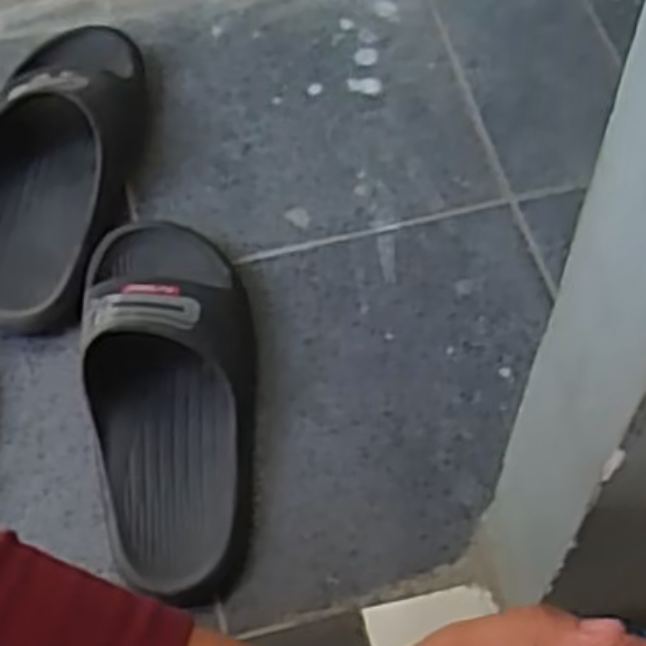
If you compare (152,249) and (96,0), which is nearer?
(152,249)

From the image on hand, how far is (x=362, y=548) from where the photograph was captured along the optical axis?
67.0 centimetres

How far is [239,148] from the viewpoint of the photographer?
867mm

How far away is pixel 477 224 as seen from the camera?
826 millimetres

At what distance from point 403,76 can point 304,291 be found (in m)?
0.235

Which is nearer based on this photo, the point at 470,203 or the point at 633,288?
the point at 633,288

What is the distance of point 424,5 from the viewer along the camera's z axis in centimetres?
95.4

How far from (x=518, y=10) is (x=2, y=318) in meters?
0.520

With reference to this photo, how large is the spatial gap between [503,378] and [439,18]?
1.202 feet

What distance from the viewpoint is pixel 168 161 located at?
0.857m

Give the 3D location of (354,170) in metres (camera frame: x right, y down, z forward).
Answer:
(0.026, -0.121, 0.856)

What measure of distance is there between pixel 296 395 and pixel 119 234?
0.185 meters

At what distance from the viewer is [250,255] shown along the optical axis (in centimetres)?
81.2

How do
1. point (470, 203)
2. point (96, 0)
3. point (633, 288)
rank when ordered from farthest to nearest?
point (96, 0) > point (470, 203) > point (633, 288)

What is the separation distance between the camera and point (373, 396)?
73.8 centimetres

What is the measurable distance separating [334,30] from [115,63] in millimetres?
195

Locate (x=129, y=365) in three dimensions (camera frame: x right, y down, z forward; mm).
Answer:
(-128, 30, 686)

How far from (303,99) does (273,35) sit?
0.076 metres

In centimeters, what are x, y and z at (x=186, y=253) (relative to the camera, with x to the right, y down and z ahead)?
(-10.0, -4.8, 77.0)

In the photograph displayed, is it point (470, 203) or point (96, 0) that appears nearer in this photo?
point (470, 203)

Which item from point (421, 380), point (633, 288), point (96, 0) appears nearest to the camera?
point (633, 288)

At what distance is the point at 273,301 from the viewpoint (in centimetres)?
78.7

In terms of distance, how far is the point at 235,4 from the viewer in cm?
95.6
